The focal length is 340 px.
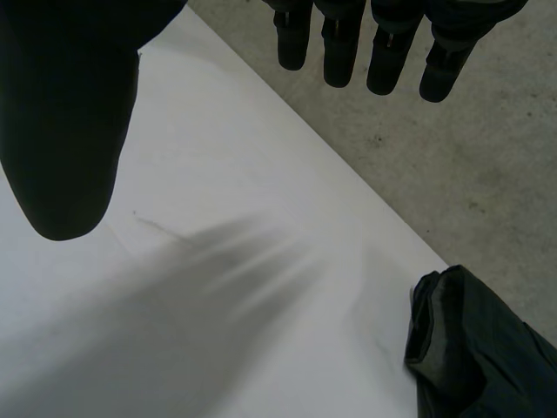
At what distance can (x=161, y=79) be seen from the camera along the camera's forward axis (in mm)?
415

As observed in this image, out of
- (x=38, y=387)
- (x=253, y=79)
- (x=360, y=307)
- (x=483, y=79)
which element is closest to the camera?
(x=38, y=387)

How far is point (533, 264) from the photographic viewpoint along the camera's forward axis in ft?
1.86

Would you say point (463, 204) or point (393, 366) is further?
point (463, 204)

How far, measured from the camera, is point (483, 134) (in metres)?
0.57

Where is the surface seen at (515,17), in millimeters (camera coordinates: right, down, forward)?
(372, -291, 526)

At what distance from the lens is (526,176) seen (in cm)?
55.1

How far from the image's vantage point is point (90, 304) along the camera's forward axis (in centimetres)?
17.6

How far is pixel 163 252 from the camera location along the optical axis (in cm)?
23.1

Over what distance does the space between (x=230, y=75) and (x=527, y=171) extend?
0.53 m

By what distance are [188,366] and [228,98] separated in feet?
1.35

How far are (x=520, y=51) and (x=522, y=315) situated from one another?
1.430 ft

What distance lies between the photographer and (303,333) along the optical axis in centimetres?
25.8

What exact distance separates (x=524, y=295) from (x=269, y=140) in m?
0.51

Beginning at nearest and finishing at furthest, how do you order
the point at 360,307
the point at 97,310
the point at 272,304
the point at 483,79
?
the point at 97,310 < the point at 272,304 < the point at 360,307 < the point at 483,79

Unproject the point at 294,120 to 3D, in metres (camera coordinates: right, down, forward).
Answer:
(0.037, -0.167, 0.669)

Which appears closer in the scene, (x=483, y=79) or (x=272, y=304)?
(x=272, y=304)

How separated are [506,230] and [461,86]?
255 millimetres

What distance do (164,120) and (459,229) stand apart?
534mm

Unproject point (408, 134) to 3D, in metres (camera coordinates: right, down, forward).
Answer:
(0.245, -0.132, 0.629)

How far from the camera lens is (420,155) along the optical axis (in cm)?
62.5

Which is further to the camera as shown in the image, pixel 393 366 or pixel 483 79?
pixel 483 79

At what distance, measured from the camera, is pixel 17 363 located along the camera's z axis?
0.14 m
